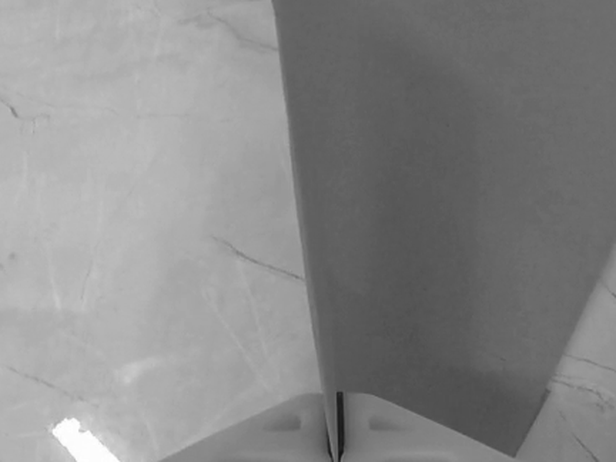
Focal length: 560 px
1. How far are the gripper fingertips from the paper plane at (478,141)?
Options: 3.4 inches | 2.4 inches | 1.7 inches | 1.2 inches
2.4 inches
